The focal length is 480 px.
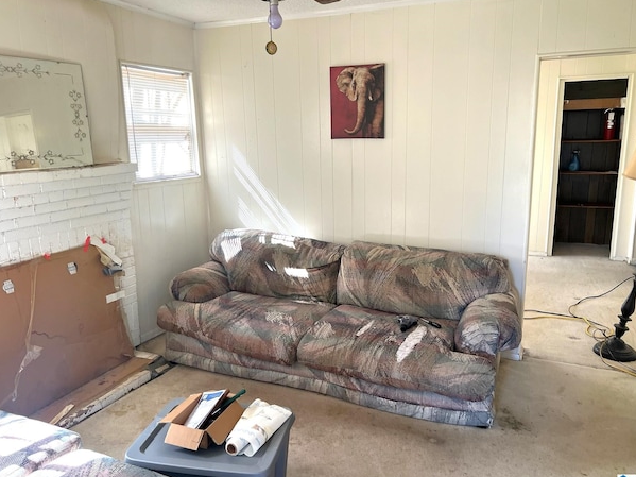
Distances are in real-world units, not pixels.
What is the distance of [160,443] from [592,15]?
10.5 feet

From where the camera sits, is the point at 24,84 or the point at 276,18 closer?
the point at 276,18

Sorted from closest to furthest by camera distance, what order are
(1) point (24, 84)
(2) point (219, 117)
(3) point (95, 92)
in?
(1) point (24, 84) → (3) point (95, 92) → (2) point (219, 117)

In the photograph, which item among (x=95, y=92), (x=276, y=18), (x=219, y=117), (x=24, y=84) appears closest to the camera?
(x=276, y=18)

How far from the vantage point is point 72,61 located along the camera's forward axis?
2951mm

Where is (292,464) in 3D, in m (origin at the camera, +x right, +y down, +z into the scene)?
(-0.12, 1.07, 2.30)

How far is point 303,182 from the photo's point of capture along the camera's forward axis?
379 cm

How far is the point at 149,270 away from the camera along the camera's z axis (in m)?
3.66

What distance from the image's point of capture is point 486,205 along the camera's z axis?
128 inches

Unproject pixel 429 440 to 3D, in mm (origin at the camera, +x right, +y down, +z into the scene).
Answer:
(564, 1020, 2452)

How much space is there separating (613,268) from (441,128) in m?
3.27

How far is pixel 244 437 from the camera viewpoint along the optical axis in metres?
1.74

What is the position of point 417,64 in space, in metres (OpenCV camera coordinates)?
(0.68, -1.18, 3.26)

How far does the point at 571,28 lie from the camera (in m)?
2.88

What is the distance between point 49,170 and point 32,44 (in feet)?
2.38

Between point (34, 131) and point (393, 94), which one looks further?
point (393, 94)

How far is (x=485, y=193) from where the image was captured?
324cm

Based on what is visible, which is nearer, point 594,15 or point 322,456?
point 322,456

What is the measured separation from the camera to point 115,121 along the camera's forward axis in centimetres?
328

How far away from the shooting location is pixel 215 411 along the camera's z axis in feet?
6.15

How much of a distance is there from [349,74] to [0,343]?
2.70 meters

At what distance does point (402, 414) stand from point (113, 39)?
2989 mm

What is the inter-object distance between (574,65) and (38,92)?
524 cm
